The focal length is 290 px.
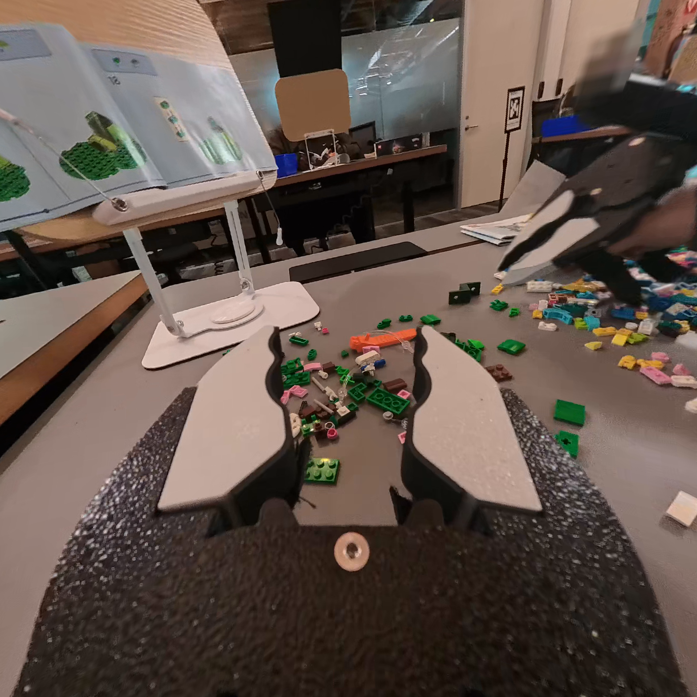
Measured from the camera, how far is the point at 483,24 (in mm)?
3091

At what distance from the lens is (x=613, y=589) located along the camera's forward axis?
49 mm

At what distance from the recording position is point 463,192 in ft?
12.847

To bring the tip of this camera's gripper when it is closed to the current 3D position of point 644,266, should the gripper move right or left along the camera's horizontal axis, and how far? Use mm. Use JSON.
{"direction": "right", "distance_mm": 288}

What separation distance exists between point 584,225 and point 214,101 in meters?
0.435

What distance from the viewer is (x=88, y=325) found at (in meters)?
0.398

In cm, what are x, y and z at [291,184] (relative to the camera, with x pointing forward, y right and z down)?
(158.8, -30.9, -89.0)

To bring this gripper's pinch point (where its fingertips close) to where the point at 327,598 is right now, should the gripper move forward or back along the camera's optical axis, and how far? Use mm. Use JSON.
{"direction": "back", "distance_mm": 100}

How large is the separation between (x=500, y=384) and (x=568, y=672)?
0.715 feet

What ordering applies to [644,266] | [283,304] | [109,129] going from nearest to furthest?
[109,129] < [644,266] < [283,304]

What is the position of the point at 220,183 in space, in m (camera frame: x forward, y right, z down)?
(0.335, -0.146, -0.189)

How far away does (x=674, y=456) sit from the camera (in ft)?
0.544

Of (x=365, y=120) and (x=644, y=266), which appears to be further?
(x=365, y=120)

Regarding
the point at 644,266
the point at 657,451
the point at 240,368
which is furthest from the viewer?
the point at 644,266

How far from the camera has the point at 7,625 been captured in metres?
0.149

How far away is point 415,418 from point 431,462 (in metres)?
0.014

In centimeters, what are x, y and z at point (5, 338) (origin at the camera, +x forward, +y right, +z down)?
(37.3, -43.8, -1.3)

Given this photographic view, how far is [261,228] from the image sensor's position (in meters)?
1.899

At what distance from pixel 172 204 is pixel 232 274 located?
1.089 feet

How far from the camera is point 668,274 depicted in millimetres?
278

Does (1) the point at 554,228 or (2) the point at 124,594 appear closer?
(2) the point at 124,594

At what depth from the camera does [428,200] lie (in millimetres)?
3960

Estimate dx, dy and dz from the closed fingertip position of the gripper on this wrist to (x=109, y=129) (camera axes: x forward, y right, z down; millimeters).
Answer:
(114, -211, -183)

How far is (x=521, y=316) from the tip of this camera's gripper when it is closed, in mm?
248

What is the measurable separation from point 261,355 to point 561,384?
22.8 centimetres

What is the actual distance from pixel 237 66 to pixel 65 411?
393.0 cm

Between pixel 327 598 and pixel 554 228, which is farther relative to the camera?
pixel 554 228
